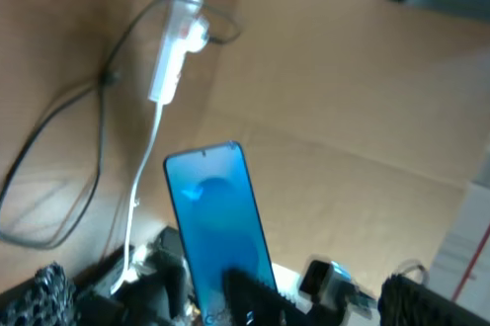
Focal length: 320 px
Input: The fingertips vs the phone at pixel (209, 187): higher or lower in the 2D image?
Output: lower
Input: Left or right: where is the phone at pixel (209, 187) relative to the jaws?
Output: left
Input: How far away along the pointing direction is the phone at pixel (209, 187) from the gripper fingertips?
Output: 17.8 centimeters
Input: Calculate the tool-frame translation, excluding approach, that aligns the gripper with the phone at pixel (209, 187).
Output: 1.4 centimeters to the left / 5.8 centimeters down
